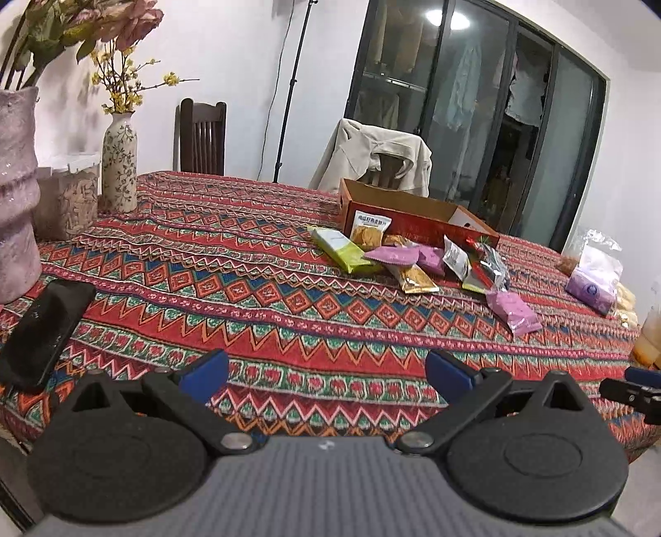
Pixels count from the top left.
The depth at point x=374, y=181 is 1.478 m.
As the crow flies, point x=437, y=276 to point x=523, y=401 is 0.433 m.
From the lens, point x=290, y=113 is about 1.770 m away.
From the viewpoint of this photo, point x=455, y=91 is 1.900 m away.
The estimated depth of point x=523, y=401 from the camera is 0.078 m.
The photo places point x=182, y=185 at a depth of 0.680 m.
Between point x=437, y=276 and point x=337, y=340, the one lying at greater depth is point x=437, y=276.
